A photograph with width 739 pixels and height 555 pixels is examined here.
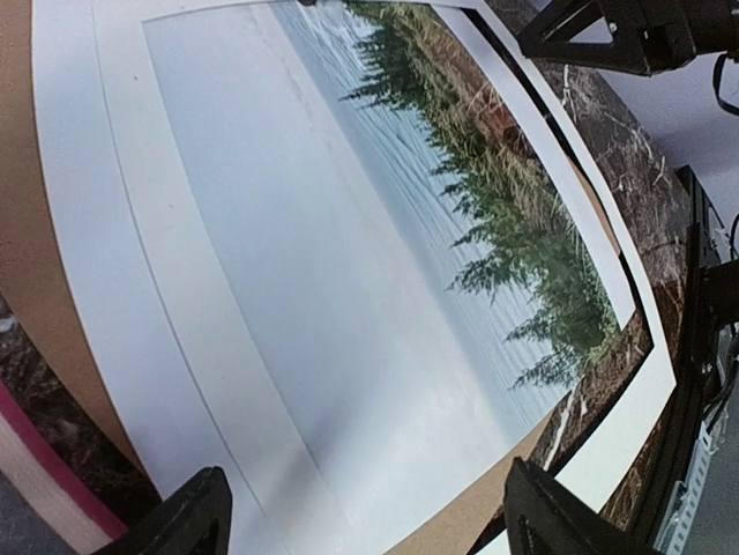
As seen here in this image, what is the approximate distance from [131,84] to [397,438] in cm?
19.6

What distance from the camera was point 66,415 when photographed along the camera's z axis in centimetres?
10.9

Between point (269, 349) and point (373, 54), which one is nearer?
point (269, 349)

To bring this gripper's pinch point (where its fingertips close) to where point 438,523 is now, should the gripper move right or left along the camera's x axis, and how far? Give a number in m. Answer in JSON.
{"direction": "right", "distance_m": 0.032}

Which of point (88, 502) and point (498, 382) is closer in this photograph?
point (88, 502)

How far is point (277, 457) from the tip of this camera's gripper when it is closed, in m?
0.06

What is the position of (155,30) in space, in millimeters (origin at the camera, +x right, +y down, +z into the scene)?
(-105, -127, 157)

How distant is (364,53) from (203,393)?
19.3cm

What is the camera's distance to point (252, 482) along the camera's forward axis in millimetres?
129

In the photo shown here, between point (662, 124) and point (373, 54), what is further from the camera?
point (662, 124)

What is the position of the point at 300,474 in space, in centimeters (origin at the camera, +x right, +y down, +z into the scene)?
(-2.2, 7.3, 13.5)

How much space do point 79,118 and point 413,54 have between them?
7.51 inches

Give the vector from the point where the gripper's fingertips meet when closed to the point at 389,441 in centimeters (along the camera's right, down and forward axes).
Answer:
(1.0, 1.1, 5.8)

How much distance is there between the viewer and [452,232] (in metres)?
0.19

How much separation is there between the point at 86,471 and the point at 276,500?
0.07 m

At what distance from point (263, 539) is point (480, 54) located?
0.31m

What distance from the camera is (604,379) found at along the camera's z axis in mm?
212

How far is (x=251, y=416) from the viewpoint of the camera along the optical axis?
0.443 feet

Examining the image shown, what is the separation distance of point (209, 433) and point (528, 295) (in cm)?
16.7

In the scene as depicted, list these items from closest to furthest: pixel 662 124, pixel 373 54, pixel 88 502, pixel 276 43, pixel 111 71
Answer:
1. pixel 88 502
2. pixel 111 71
3. pixel 276 43
4. pixel 373 54
5. pixel 662 124

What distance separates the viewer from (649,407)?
227 millimetres

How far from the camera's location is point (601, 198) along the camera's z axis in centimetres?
25.5

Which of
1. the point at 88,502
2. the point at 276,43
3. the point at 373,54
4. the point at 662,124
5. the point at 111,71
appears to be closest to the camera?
the point at 88,502

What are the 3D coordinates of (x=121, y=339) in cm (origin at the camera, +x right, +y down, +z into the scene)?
(-8.6, 2.2, 12.5)

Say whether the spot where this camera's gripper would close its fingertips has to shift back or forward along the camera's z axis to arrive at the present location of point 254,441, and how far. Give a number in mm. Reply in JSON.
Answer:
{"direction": "forward", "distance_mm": 41}

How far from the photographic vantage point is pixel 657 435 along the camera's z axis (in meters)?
0.23

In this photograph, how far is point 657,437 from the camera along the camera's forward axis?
0.742ft
